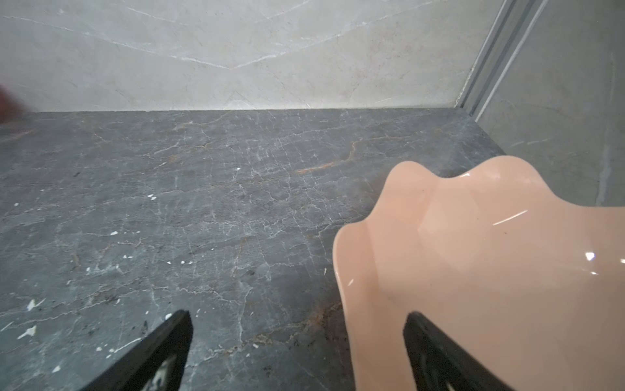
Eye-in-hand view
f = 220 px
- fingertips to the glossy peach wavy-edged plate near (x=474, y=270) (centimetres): 17.7
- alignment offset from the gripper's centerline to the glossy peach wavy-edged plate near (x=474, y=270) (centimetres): right: 15.2, then down: 5.0
